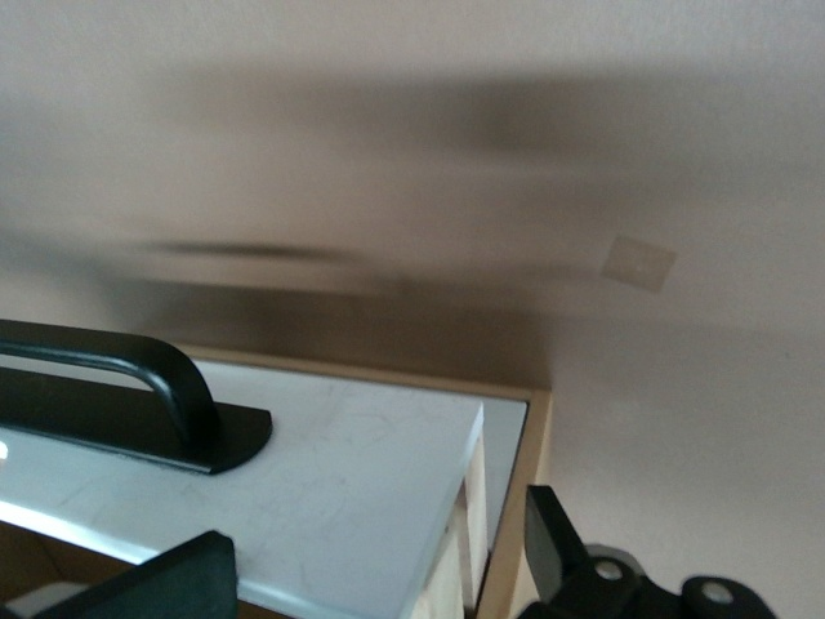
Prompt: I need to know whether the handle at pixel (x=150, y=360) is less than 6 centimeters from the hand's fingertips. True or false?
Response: false

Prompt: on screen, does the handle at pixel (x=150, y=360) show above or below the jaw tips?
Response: above

